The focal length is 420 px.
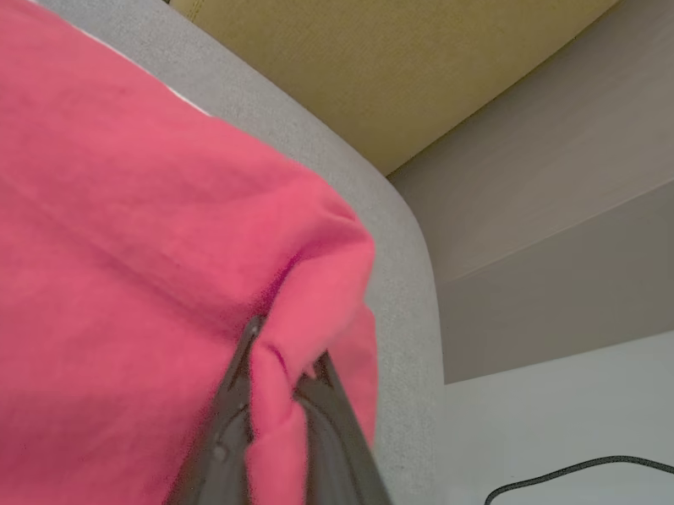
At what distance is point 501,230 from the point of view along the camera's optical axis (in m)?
0.410

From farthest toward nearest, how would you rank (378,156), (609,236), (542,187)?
(378,156), (542,187), (609,236)

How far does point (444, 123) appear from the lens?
18.20 inches

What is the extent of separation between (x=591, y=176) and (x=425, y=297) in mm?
159

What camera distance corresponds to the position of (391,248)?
36.5cm

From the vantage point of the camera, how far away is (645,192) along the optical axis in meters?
0.327

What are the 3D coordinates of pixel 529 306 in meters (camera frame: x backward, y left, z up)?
(-0.431, -0.185, -0.053)

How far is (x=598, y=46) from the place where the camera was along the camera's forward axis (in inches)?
16.40

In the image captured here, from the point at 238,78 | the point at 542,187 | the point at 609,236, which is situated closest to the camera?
the point at 238,78

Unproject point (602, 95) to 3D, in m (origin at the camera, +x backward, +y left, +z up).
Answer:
(-0.392, -0.220, 0.130)

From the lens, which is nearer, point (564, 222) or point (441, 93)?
point (564, 222)

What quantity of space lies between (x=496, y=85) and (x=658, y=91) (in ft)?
0.404

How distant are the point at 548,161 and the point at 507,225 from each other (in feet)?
0.211

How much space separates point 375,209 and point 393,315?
105 millimetres

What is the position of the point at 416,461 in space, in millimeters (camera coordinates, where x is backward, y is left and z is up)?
(-253, -49, -128)

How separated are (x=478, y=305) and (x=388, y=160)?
189 mm

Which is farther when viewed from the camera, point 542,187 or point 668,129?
point 542,187

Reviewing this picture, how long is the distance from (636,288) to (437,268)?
6.41 inches

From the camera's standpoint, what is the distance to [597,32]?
426 mm

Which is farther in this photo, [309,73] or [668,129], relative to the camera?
[309,73]

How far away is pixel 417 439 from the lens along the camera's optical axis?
266 millimetres

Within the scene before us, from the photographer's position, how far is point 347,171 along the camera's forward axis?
14.85 inches

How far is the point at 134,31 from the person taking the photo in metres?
0.252
